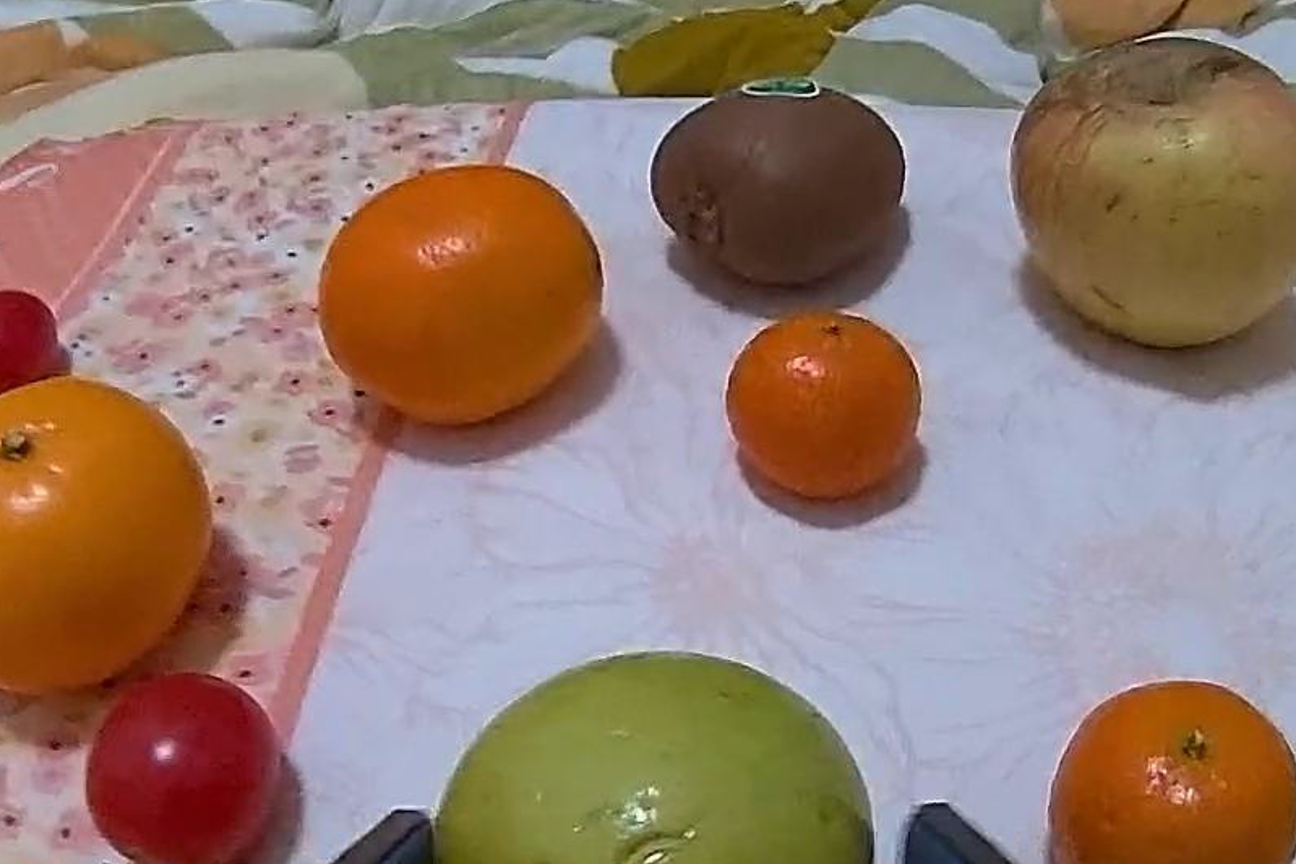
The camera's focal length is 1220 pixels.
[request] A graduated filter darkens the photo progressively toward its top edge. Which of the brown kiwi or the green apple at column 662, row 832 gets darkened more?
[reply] the brown kiwi
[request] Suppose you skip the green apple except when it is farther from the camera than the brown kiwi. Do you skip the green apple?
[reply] yes
